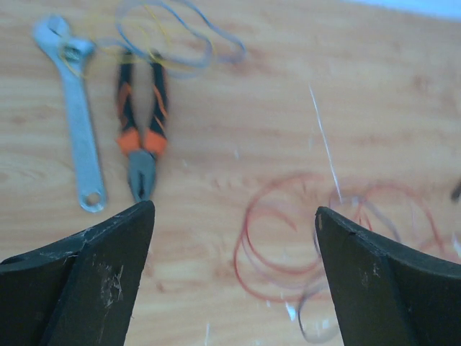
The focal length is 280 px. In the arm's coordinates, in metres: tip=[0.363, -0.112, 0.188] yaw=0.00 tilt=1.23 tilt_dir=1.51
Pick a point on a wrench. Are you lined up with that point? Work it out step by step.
Wrench: pixel (53, 37)
Where the gripper would land if it went straight down: (207, 245)
Error right in the picture ≈ -0.202 m
Error up in the picture ≈ 0.229 m
Picture right, in the arm's axes = (cos(yaw), sin(yaw)) = (cos(0.00), sin(0.00)) = (1.000, 0.000)
Picture up, in the arm's axes = (-sin(yaw), cos(yaw)) = (0.000, 1.000)
Move = error right × picture right + error up × picture up = -0.202 × (1.000, 0.000) + 0.229 × (0.000, 1.000) = (-0.202, 0.229) m
New position = tip + move = (0.363, -0.112) + (-0.202, 0.229) = (0.161, 0.117) m
Length of the move = √((-0.202)² + 0.229²) = 0.305 m
Lined up (within 0.02 m)? 0.305 ≥ 0.02, so no
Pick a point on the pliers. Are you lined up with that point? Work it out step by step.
Pliers: pixel (142, 153)
Where the gripper would land if it went straight down: (207, 245)
Error right in the picture ≈ -0.080 m
Error up in the picture ≈ 0.094 m
Picture right, in the arm's axes = (cos(yaw), sin(yaw)) = (cos(0.00), sin(0.00)) = (1.000, 0.000)
Picture up, in the arm's axes = (-sin(yaw), cos(yaw)) = (0.000, 1.000)
Move = error right × picture right + error up × picture up = -0.080 × (1.000, 0.000) + 0.094 × (0.000, 1.000) = (-0.080, 0.094) m
New position = tip + move = (0.363, -0.112) + (-0.080, 0.094) = (0.283, -0.018) m
Length of the move = √((-0.080)² + 0.094²) = 0.123 m
Lined up (within 0.02 m)? 0.123 ≥ 0.02, so no
